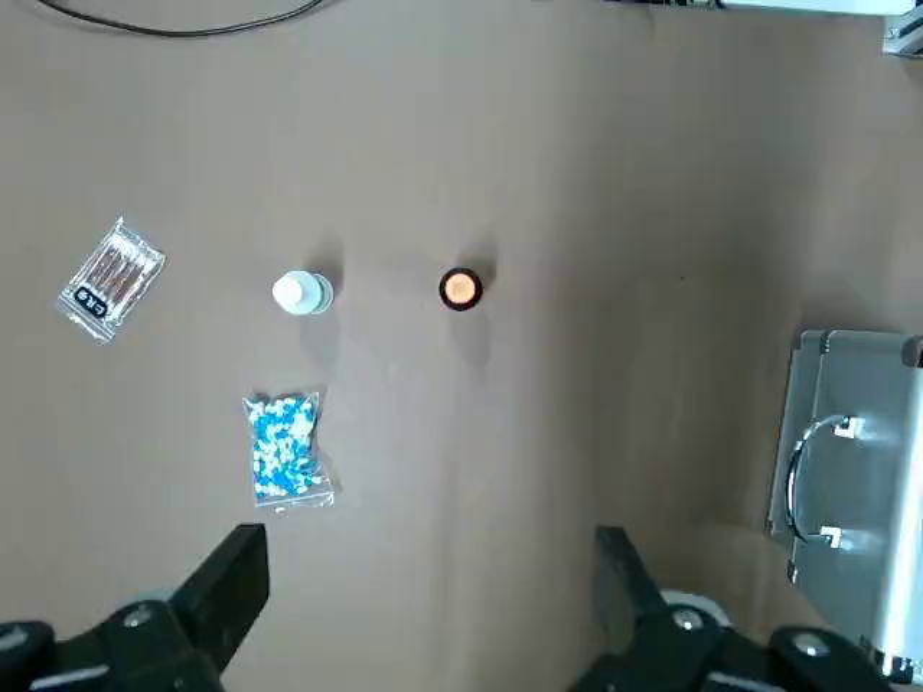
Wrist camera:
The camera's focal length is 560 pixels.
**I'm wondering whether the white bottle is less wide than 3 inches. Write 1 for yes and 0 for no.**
1

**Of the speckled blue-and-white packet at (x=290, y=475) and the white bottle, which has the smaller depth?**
white bottle

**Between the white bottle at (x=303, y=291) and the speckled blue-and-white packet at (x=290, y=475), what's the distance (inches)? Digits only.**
9.1

